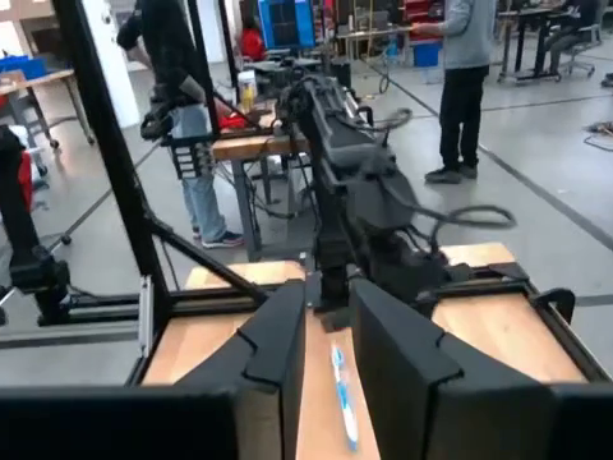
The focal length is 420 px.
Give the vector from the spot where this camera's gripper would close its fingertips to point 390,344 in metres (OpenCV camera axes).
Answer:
(0.009, 0.004, -0.031)

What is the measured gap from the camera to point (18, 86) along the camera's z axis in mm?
4096

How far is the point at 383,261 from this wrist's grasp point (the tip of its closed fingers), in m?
0.375

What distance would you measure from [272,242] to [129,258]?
42.72 inches

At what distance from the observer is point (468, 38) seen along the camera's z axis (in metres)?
2.744

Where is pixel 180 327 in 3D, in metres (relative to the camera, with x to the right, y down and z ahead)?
(-0.253, 0.196, 0.822)

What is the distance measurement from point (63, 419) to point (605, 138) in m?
4.675

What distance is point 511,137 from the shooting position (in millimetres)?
4068

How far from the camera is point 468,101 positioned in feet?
9.881

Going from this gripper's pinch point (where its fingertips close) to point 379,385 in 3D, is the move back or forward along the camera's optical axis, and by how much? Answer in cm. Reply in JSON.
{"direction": "back", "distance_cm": 2.4}

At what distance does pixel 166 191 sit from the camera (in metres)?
3.687

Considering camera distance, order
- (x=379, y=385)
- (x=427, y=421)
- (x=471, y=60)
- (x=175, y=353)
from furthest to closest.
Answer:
(x=471, y=60) > (x=175, y=353) > (x=379, y=385) > (x=427, y=421)

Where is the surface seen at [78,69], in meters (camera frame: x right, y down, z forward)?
(-0.353, -0.248, 0.622)

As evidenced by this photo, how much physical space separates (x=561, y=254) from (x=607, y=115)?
9.284 ft

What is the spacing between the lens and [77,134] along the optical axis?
18.336 ft

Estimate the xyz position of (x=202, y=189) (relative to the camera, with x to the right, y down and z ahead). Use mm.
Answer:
(-603, -233, 2366)

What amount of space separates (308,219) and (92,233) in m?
1.787

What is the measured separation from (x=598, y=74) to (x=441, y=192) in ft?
13.274

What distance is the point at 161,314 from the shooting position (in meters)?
0.833

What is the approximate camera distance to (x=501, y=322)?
0.751m

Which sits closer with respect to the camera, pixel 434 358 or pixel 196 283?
pixel 434 358

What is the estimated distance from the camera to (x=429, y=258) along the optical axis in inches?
18.33

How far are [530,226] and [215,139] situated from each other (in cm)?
199.5

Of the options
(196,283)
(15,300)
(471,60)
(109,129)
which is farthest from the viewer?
(471,60)

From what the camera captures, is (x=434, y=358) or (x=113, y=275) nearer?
(x=434, y=358)

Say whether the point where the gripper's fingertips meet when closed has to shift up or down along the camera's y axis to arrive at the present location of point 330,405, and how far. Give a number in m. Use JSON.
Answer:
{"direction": "down", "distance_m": 0.249}
